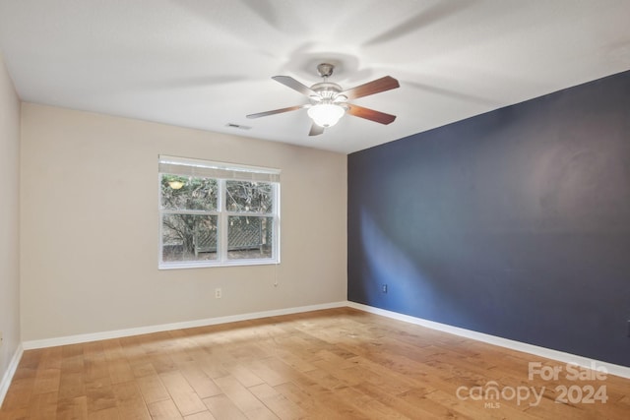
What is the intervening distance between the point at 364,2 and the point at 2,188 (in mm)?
2764

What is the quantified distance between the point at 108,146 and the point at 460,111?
3704 mm

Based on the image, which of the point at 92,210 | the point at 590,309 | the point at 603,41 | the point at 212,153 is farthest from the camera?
the point at 212,153

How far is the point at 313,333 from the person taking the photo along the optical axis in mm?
4090

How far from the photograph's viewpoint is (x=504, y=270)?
3.69m

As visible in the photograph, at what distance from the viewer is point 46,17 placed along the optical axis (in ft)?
6.96

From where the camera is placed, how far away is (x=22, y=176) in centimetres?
352

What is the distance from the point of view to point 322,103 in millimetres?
2805

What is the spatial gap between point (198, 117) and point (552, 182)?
3544 mm

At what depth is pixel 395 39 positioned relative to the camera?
2385mm

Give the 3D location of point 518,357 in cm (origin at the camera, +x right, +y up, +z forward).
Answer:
(183, -133, 335)

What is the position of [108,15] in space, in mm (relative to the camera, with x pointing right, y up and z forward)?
(-1168, 1104, 2105)

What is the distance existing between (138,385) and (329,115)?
243cm

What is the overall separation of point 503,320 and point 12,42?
4576 millimetres

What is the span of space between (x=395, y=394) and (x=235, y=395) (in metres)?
1.11

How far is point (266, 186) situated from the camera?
515 cm

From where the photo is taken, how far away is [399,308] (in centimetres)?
480

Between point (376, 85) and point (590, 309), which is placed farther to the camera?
point (590, 309)

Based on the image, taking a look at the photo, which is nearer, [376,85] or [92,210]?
[376,85]

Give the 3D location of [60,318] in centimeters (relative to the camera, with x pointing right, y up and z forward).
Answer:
(-248, -106, 363)

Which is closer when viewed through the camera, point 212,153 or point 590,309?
point 590,309

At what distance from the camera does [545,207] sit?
3400mm

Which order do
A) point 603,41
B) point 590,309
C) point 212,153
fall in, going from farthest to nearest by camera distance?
point 212,153, point 590,309, point 603,41
